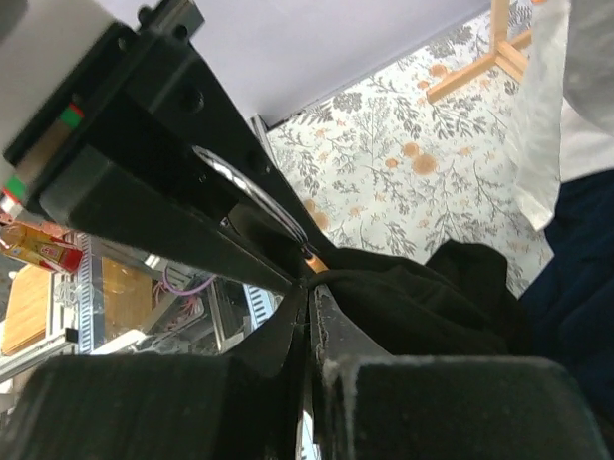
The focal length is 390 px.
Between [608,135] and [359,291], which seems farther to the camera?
[608,135]

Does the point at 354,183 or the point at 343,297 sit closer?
the point at 343,297

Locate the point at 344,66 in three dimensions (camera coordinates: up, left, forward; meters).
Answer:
(0.339, -0.077, 0.807)

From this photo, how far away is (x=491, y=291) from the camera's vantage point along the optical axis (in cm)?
49.6

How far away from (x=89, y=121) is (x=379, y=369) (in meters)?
0.106

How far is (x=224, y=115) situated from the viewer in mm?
119

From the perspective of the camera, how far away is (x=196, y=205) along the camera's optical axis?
15.4 cm

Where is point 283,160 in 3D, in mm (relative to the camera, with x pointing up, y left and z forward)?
(136, 46, 769)

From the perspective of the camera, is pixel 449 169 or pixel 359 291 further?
pixel 449 169

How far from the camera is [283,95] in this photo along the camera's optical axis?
830 millimetres

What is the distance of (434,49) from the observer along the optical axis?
2.441 feet

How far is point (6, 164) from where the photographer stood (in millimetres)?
107

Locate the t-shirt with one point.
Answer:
(428, 299)

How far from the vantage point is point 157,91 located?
0.346ft

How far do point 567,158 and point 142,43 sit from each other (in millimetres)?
570

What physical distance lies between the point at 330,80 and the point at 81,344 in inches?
28.97

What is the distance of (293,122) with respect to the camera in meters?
0.803

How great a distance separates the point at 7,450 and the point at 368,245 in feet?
2.000

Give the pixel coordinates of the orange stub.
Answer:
[315,261]
